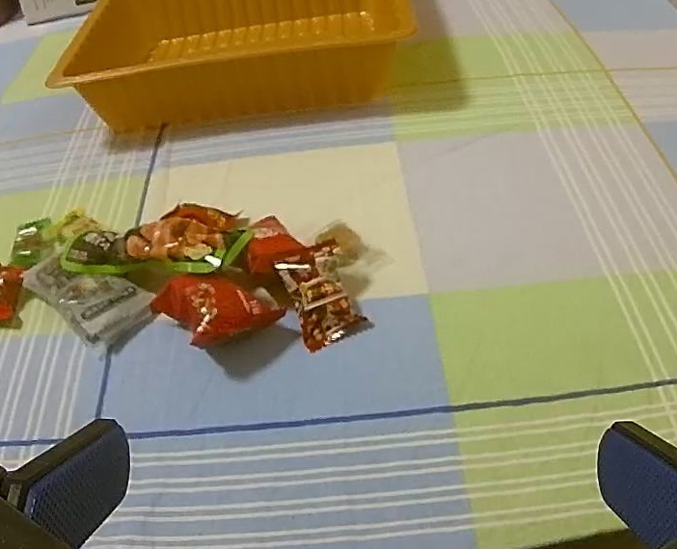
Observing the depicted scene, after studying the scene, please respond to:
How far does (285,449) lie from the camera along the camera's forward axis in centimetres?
32.6

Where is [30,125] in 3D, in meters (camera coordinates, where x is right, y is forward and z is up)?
(-0.269, 0.580, 0.128)

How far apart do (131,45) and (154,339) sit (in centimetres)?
35.8

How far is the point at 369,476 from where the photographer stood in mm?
309

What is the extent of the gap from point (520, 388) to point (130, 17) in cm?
50.7

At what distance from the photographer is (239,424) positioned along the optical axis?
13.32 inches

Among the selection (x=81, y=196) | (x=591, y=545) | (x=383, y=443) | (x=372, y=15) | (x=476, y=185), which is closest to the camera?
(x=591, y=545)

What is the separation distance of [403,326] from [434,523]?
11.2 centimetres

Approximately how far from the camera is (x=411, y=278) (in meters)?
0.395

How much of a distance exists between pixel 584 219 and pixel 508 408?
0.479ft

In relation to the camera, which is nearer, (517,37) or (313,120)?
(313,120)

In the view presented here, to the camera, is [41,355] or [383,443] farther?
[41,355]

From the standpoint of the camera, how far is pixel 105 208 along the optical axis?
0.483 m

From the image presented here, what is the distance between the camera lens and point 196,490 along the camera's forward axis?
0.315 meters

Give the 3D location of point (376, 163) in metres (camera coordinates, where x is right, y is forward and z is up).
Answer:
(0.025, 0.476, 0.074)

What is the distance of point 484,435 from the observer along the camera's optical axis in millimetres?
316

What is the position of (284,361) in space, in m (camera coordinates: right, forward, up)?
(-0.028, 0.363, -0.044)

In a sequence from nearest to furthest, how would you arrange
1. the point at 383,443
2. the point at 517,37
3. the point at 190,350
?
the point at 383,443 → the point at 190,350 → the point at 517,37

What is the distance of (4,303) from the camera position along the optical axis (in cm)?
40.5

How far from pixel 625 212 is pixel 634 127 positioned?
0.320ft

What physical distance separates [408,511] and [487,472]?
3.9 centimetres

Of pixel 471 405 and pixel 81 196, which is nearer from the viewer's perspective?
pixel 471 405

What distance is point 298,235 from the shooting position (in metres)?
0.433
